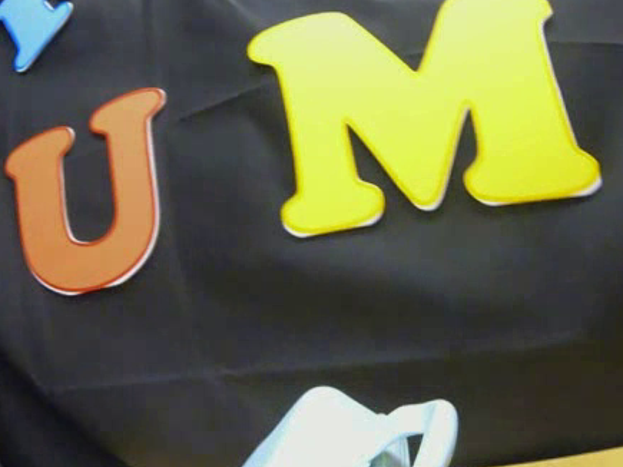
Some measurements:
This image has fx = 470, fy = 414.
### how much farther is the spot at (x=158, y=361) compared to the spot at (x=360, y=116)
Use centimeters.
about 7.0 centimetres

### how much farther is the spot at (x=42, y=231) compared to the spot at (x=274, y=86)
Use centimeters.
about 9.7 centimetres

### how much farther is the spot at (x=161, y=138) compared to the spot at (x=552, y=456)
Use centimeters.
about 12.1 centimetres

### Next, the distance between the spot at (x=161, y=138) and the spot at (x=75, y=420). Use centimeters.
about 47.1 centimetres

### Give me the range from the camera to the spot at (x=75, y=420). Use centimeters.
about 56.7 centimetres

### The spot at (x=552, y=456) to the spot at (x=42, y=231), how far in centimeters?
about 76.0 centimetres

